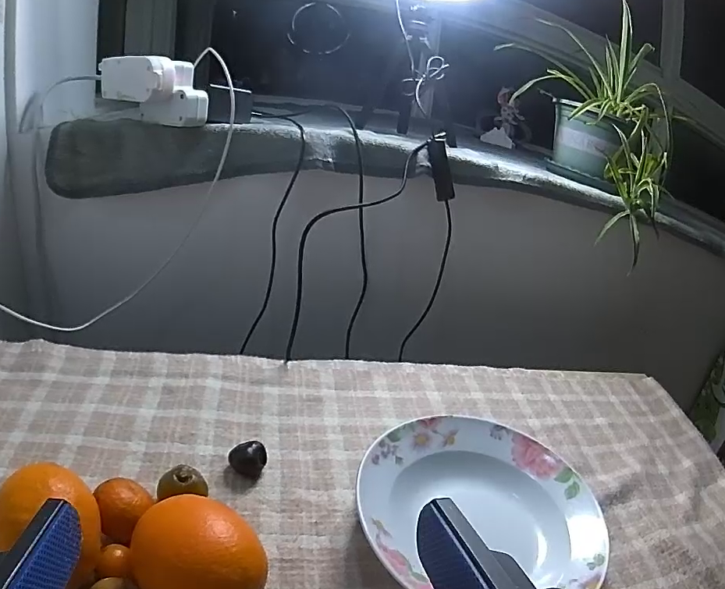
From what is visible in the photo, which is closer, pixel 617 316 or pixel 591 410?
pixel 591 410

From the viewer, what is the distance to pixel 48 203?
46.4cm

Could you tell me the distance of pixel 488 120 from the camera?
1.23 meters

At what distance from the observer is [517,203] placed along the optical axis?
575mm

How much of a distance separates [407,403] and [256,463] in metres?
0.16

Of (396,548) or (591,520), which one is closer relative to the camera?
(396,548)

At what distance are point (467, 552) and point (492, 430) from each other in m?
0.28

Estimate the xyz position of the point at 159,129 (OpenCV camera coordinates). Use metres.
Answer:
(-0.207, -0.186, 0.465)

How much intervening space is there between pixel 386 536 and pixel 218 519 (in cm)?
9.9

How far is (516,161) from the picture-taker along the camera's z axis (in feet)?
2.13

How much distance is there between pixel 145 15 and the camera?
38.12 inches

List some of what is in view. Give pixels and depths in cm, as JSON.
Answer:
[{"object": "large orange", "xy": [198, 559], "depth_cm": 17.9}, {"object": "flowered plate", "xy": [485, 487], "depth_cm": 32.2}]

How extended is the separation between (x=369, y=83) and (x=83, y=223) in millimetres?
958

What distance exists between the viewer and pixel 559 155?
2.229 feet

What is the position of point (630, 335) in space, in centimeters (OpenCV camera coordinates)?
(44.7, 4.7, 70.3)

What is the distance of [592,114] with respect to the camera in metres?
0.60

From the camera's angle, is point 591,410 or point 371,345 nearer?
point 591,410

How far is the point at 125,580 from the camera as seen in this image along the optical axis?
18.4cm
